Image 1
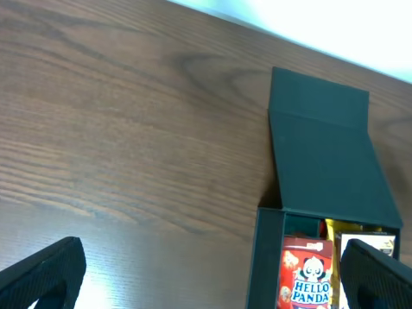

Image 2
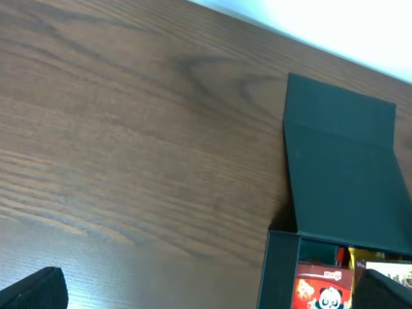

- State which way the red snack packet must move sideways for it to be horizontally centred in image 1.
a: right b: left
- b
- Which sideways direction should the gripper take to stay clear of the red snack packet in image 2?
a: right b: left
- b
